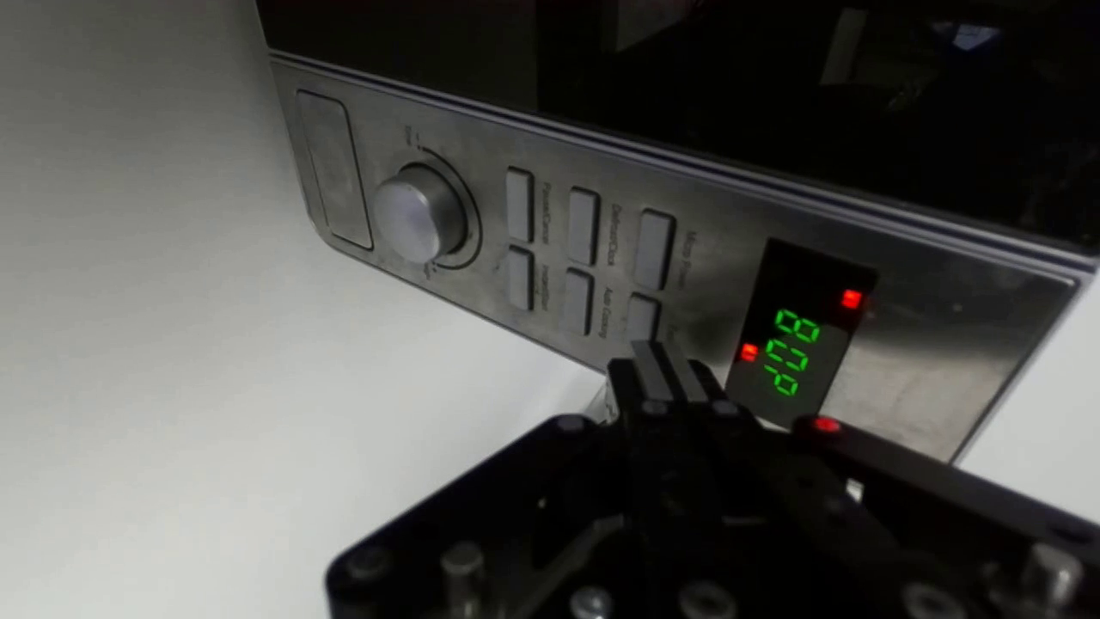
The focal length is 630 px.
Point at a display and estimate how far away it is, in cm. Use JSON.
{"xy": [811, 293], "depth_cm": 14.6}
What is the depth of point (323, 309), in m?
0.308
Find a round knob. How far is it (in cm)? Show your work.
Position in the image: (418, 205)
Edge pixels: (400, 171), (439, 256)
Size in pixels = √((439 - 400)² + (256 - 171)²) = 94 px
Physical size ≈ 2.9 cm
Distance = focal length · physical size / size in pixels = 630 · 2.9 / 94 = 19.4 cm
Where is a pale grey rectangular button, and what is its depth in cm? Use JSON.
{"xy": [658, 224], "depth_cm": 16.1}
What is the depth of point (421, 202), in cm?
19.4
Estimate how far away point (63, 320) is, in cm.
20.8
